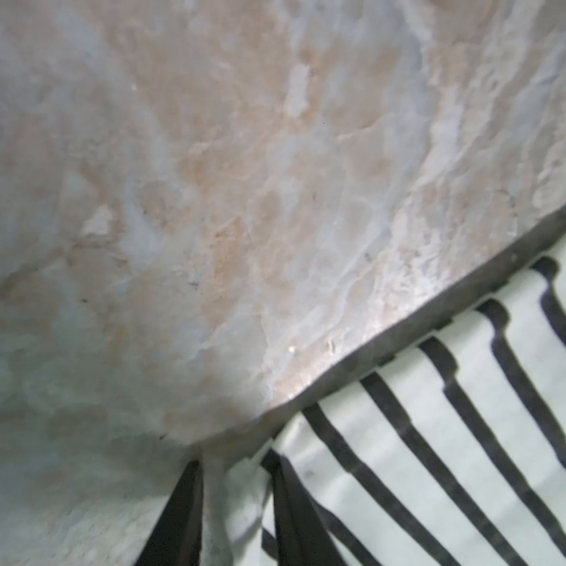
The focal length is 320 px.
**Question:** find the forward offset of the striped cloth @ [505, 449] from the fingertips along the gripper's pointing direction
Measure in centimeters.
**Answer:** 0.9cm

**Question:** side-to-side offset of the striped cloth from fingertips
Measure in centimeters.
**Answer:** Right by 8.9cm

